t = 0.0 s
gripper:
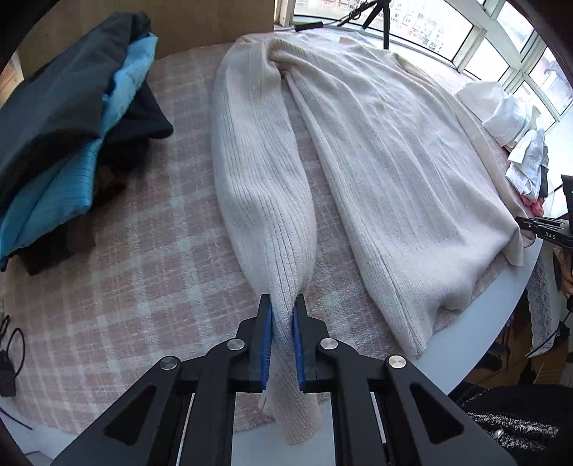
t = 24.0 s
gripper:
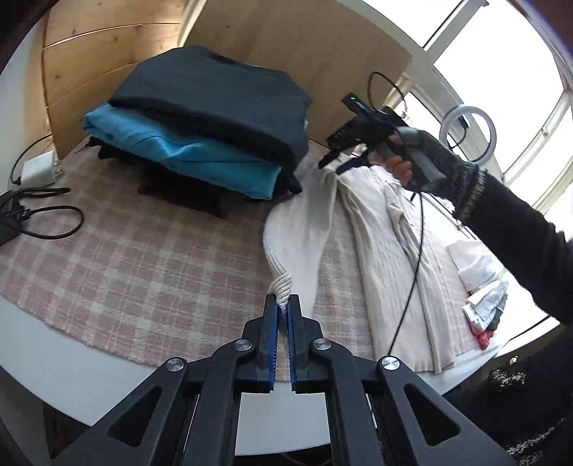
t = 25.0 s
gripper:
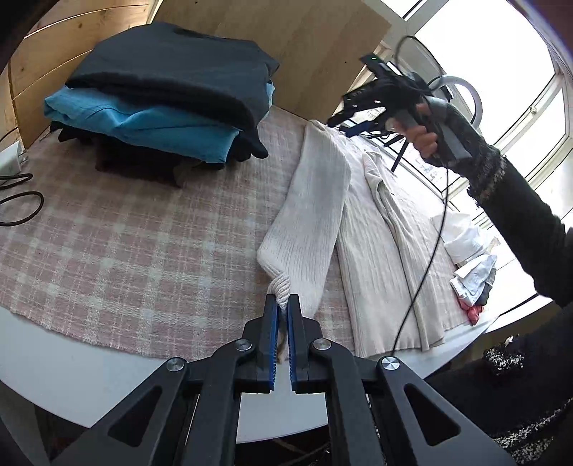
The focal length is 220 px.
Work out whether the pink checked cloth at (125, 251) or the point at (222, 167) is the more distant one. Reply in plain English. Of the pink checked cloth at (125, 251) and the point at (222, 167), the one farther from the camera is the point at (222, 167).
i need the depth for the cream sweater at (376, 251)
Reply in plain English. From the viewpoint of this photo, the cream sweater at (376, 251) is 35.7 centimeters away.
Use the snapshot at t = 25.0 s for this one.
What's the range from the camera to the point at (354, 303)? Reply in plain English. In camera coordinates, the point at (354, 303) has a depth of 27.1 centimeters.
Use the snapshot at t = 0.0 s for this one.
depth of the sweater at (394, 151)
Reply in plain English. Measured from the camera, the sweater at (394, 151) is 20.2 centimeters away.
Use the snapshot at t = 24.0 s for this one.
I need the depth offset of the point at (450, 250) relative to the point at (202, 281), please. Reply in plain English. The depth of the point at (450, 250) minus the depth of the point at (202, 281) comes out to 41.9 centimeters.
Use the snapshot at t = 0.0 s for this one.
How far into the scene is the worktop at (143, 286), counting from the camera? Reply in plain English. From the look of it, the worktop at (143, 286) is 15.8 centimeters from the camera.
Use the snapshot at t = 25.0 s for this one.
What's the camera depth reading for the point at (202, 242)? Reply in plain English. The distance between the lens and the point at (202, 242) is 21.9 centimeters.
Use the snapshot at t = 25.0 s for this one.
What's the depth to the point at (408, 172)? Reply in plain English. From the lens, the point at (408, 172) is about 83.1 centimeters away.
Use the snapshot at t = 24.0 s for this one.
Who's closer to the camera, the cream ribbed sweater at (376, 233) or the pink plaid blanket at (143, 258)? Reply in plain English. Of the cream ribbed sweater at (376, 233) and the pink plaid blanket at (143, 258), the lower depth value goes to the pink plaid blanket.
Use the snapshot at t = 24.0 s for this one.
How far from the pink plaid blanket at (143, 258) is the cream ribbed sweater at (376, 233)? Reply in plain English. As the crow flies, the cream ribbed sweater at (376, 233) to the pink plaid blanket at (143, 258) is 38.2 centimeters.
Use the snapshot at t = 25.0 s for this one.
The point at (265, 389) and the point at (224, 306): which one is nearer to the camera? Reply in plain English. Comparing the point at (265, 389) and the point at (224, 306), the smaller distance from the camera belongs to the point at (265, 389).
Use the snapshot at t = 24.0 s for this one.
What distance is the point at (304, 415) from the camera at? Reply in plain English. From the look of it, the point at (304, 415) is 16.3 centimeters from the camera.
